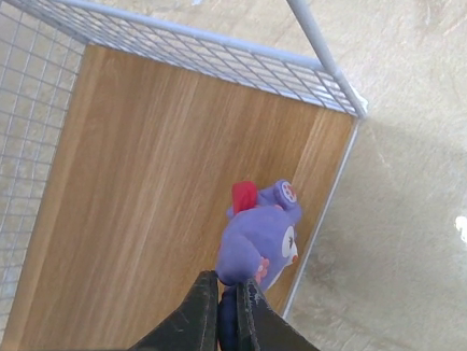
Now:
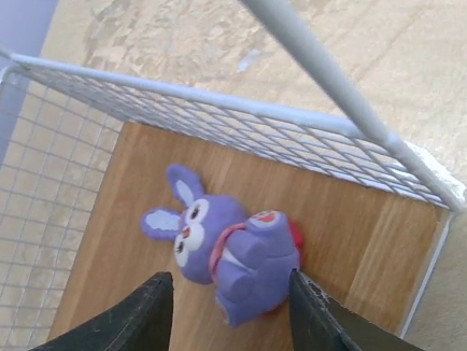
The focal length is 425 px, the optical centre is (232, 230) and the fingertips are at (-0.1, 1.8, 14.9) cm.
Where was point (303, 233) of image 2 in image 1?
[261, 136]
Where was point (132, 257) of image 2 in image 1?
[112, 165]
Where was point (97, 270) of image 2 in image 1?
[76, 178]
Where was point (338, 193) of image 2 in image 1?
[285, 107]
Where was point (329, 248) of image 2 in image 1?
[279, 146]
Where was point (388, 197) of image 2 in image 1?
[320, 109]
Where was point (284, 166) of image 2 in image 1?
[243, 87]
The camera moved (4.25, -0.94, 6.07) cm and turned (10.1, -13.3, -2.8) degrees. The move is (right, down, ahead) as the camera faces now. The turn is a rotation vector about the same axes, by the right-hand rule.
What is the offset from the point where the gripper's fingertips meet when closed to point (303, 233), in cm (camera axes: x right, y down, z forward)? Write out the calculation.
Match in image 1: (261, 136)
Lens distortion: small
With the camera's turn undone = (261, 136) rotated by (-10.1, 13.3, 2.8) degrees = (365, 214)
Disparity in x = 365 − 303 = 62 px
Pixels from centre = 365 − 232 = 133 px
Depth = (focal length × move right − pixels from centre × move ahead) / disparity = (425 × 4.25 − 133 × 6.07) / 62 = (1806.25 − 807.31) / 62 = 998.94 / 62 = 16.1 cm
Right of the camera = (x − centre x) × depth / focal length = (303 − 232) × 16.1 / 425 = 2.7 cm
Down from the camera = (y − centre y) × depth / focal length = (233 − 230) × 16.1 / 425 = 0.1 cm
From the fingertips = (right, down, depth) − fingertips = (2.7, 0.1, 16.1) − (-0.1, 1.8, 14.9) = (2.8, -1.7, 1.2) cm
Would closing now pinch that exact spot? no
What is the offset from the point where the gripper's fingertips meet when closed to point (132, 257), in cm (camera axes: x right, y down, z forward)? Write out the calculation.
Match in image 1: (112, 165)
Lens distortion: small
With the camera's turn undone = (112, 165) rotated by (-10.1, 13.3, 2.8) degrees = (216, 239)
Disparity in x = 216 − 132 = 84 px
Pixels from centre = 216 − 232 = -16 px
Depth = (focal length × move right − pixels from centre × move ahead) / disparity = (425 × 4.25 − (-16) × 6.07) / 84 = (1806.25 − (-97.12)) / 84 = 1903.37 / 84 = 22.7 cm
Right of the camera = (x − centre x) × depth / focal length = (132 − 232) × 22.7 / 425 = -5.3 cm
Down from the camera = (y − centre y) × depth / focal length = (257 − 230) × 22.7 / 425 = 1.4 cm
From the fingertips = (right, down, depth) − fingertips = (-5.3, 1.4, 22.7) − (-0.1, 1.8, 14.9) = (-5.2, -0.4, 7.8) cm
Would closing now pinch that exact spot? no
